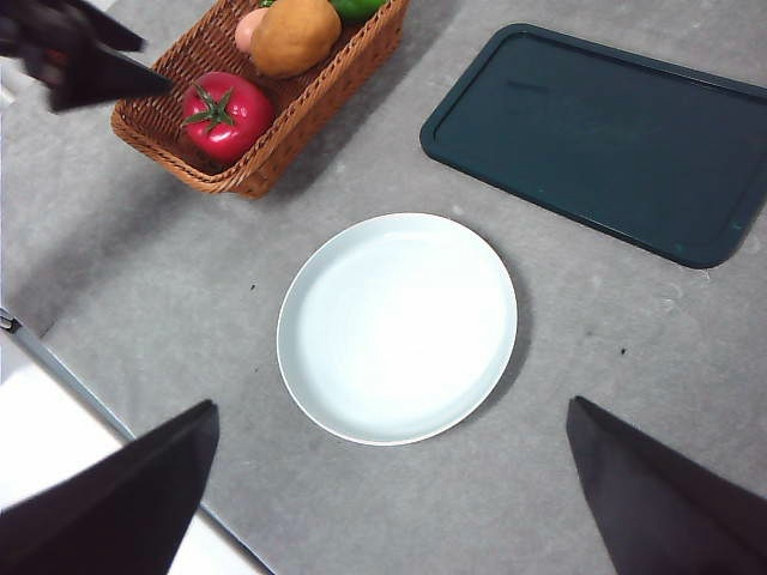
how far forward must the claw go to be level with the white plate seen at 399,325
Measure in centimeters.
27.3 centimeters.

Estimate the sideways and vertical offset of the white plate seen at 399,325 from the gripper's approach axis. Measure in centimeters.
Right 0.5 centimeters, down 10.7 centimeters.

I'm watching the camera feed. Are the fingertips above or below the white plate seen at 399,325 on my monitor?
Below.

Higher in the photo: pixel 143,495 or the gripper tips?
The gripper tips.

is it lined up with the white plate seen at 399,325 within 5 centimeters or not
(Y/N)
N.

